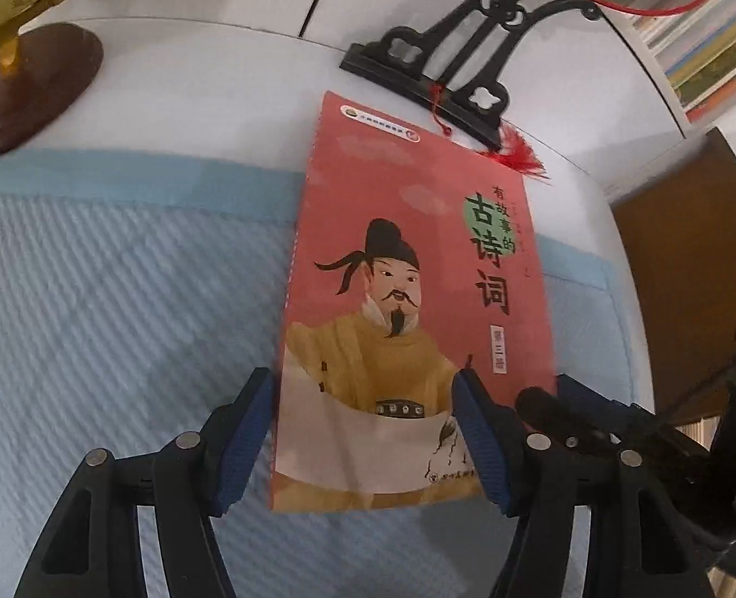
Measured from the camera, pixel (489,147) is 257 millimeters away.
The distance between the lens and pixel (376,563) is 112 millimeters.
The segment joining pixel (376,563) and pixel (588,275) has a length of 279 millimeters.
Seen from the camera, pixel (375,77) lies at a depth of 218 millimeters.
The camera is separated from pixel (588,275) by 260 millimeters.
